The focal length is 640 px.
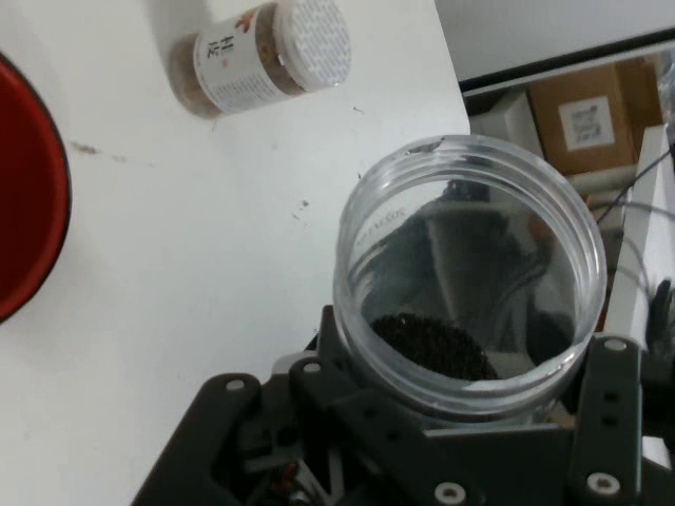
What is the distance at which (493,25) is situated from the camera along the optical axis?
3.767ft

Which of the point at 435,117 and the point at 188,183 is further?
the point at 435,117

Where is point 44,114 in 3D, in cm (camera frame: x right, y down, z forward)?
(-14.6, -6.9, 32.0)

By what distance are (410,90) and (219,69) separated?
378 mm

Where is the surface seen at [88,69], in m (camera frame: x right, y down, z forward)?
(-0.160, -0.118, 0.411)

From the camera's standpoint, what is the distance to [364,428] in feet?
0.358

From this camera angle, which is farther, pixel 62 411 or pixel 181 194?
pixel 181 194

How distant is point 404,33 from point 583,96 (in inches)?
27.86

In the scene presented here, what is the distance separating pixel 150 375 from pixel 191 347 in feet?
0.129

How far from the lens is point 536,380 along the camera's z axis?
0.144 meters

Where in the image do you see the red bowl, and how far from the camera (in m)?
(27,199), 0.323 m

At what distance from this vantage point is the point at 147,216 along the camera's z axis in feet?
1.440

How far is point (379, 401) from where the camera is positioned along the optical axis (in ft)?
0.386

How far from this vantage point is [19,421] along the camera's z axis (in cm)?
35.9

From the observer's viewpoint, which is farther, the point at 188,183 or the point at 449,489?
the point at 188,183

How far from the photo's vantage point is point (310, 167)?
59.3 cm

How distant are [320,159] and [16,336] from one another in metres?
0.324

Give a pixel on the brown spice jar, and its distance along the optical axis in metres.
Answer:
(262, 50), 0.412 metres

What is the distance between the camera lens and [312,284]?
1.907 feet
